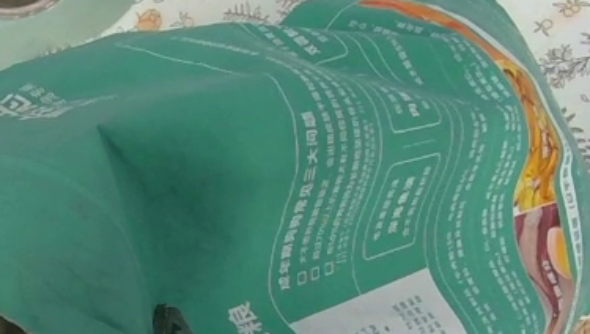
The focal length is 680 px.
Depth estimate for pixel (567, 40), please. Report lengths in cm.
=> Looks like 45.8 centimetres.
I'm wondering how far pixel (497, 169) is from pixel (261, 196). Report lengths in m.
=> I get 0.090 metres.
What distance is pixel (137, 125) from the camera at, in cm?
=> Around 14.3 centimetres.
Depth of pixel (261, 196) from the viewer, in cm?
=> 15.7 centimetres, roughly.
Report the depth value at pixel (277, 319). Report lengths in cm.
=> 15.9 centimetres from the camera.
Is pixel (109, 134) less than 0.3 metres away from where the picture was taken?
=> Yes.
